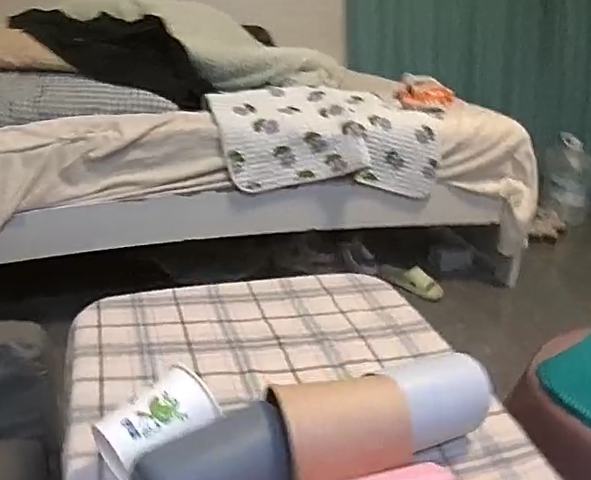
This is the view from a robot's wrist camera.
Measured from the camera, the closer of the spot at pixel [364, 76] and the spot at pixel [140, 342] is the spot at pixel [140, 342].
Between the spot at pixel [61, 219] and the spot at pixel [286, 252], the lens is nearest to the spot at pixel [61, 219].
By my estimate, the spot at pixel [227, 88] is 1.82 meters from the camera.
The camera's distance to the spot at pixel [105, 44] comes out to 1.51 meters.
